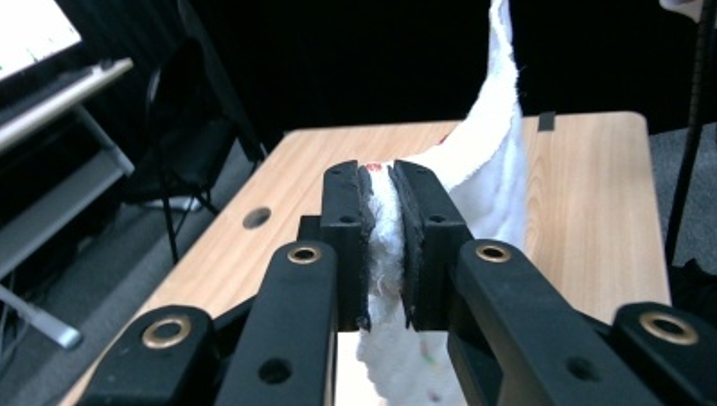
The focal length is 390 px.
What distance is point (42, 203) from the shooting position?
174.8cm

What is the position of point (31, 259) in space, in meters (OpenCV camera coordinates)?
(-1.514, 0.262, 1.745)

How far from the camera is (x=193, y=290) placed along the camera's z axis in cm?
53.4

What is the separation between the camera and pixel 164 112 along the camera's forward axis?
120.0cm

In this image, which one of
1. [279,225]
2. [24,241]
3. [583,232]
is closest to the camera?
[583,232]

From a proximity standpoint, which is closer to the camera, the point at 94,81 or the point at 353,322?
the point at 353,322

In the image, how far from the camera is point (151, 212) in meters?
2.052

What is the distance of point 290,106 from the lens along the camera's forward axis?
1.545 meters

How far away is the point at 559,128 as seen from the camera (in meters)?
0.563

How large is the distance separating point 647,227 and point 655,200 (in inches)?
1.69

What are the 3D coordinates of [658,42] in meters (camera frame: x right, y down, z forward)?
(0.779, -0.418, 1.024)

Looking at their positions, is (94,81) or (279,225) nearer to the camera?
(279,225)

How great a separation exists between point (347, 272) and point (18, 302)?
6.721 ft

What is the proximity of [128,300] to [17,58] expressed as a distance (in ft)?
3.808

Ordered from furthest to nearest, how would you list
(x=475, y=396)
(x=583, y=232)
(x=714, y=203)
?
(x=714, y=203) > (x=583, y=232) > (x=475, y=396)

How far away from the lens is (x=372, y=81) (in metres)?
1.364

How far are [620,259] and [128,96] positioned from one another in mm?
2240

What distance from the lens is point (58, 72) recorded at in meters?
1.760

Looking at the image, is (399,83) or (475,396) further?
(399,83)

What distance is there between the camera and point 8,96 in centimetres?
161.8

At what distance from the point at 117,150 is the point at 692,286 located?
220.9cm

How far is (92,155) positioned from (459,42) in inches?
71.39

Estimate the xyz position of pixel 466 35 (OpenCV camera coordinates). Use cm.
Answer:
(32.3, -50.5, 117.3)
